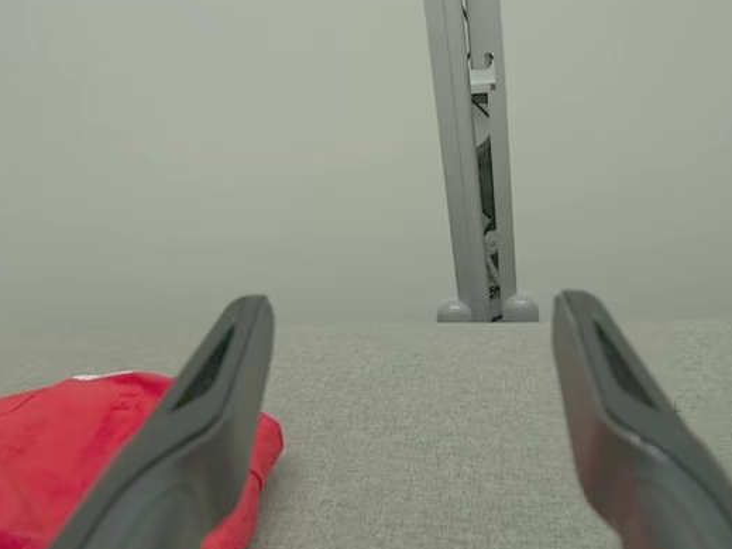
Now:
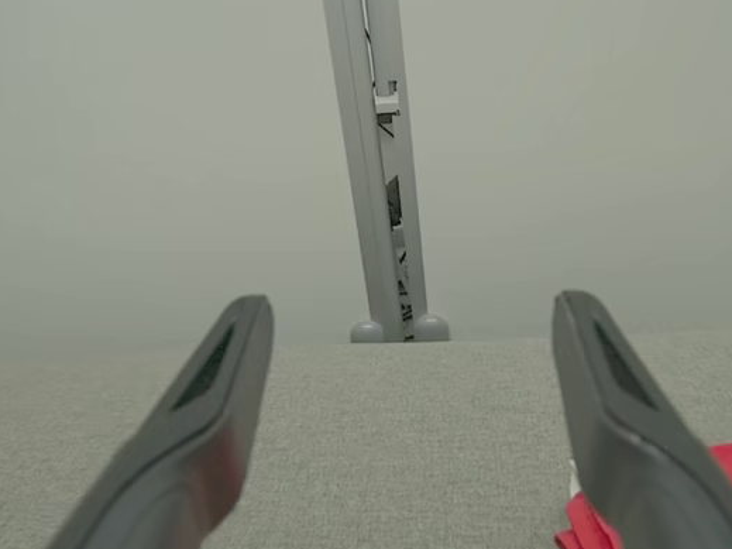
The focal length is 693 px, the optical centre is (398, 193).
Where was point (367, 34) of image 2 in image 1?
[464, 11]
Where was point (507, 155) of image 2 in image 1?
[605, 134]
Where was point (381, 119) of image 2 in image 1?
[476, 98]
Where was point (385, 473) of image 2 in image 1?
[520, 454]
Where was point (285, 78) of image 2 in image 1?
[377, 54]
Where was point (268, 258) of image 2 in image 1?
[355, 238]
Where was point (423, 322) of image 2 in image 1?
[512, 303]
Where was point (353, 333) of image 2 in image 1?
[440, 313]
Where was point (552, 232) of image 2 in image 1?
[650, 214]
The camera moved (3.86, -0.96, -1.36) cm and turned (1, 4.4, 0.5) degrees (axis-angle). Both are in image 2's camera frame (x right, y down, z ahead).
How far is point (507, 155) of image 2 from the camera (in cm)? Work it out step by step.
In image 1: (605, 134)
Lens distortion: small
With the camera's turn undone = (605, 134) rotated by (-1, -4.4, -0.5) degrees = (548, 146)
Disparity in x = 548 − 507 = 41 px
Pixels from centre = 548 − 398 = 150 px
Depth = (focal length × move right − pixels from centre × move ahead) ÷ disparity = (693 × 3.86 − 150 × (-1.36)) ÷ 41 = (2674.98 − (-204)) ÷ 41 = 2878.98 ÷ 41 = 70.2 cm
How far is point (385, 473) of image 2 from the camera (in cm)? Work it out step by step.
In image 1: (520, 454)
Lens distortion: small
With the camera's turn undone = (520, 454) rotated by (-1, -4.4, -0.5) degrees = (469, 464)
Disparity in x = 469 − 385 = 84 px
Pixels from centre = 469 − 398 = 71 px
Depth = (focal length × move right − pixels from centre × move ahead) ÷ disparity = (693 × 3.86 − 71 × (-1.36)) ÷ 84 = (2674.98 − (-96.56)) ÷ 84 = 2771.54 ÷ 84 = 33.0 cm
